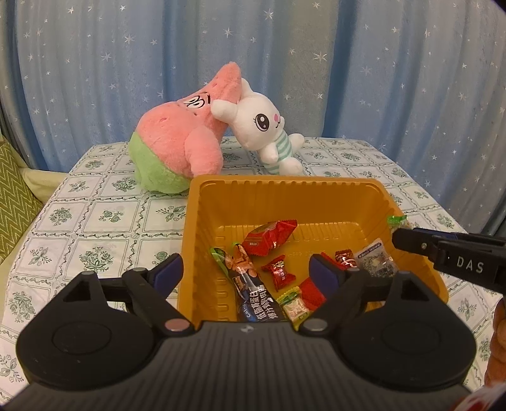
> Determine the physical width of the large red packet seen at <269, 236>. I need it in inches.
1.2 inches
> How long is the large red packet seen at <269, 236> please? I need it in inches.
2.7 inches
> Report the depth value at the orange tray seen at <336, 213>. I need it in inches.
12.8 inches
